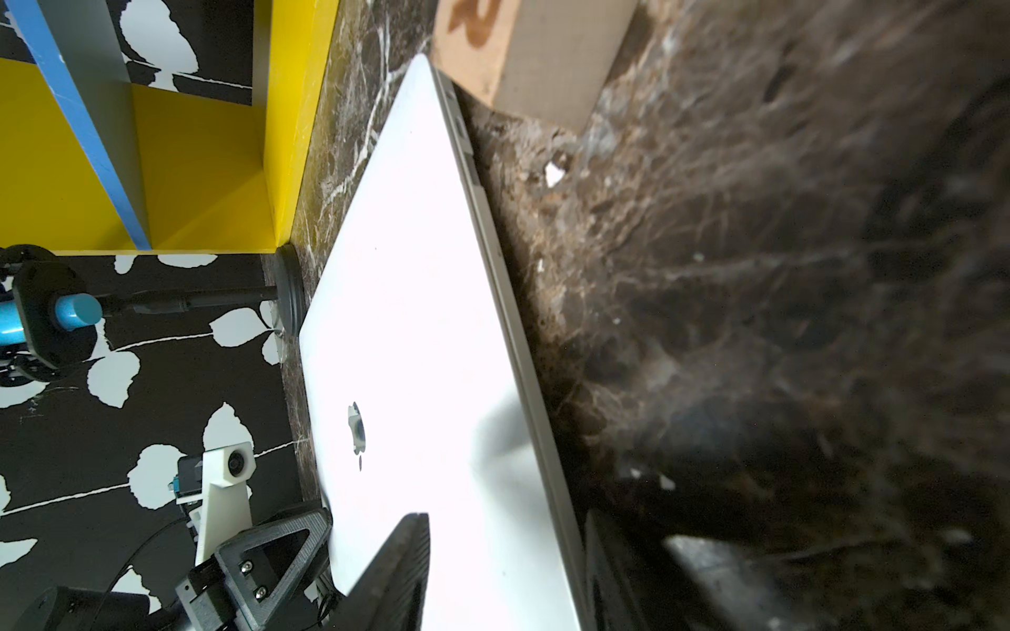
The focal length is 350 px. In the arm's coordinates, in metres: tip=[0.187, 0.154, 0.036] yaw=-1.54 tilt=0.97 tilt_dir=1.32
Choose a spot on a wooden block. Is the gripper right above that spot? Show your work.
Wooden block: pixel (527, 53)
Where the gripper would land: (540, 504)
Error right in the picture ~ 0.005 m, ignoring height (the point only appears left of the landing spot because of the viewpoint)
Error up in the picture ~ 0.104 m
Picture right, in the arm's axes = (cos(yaw), sin(yaw)) = (cos(-1.54), sin(-1.54)) = (0.031, -1.000)
Picture up, in the arm's axes = (-sin(yaw), cos(yaw)) = (1.000, 0.031)
Move = error right * picture right + error up * picture up = 0.005 * (0.031, -1.000) + 0.104 * (1.000, 0.031) = (0.104, -0.002) m
Target = tip + move = (0.187, 0.154) + (0.104, -0.002) = (0.291, 0.152) m
Length of the move = sqrt(0.104**2 + (-0.002)**2) = 0.104 m
Lined up (within 0.02 m)? 0.104 >= 0.02, so no
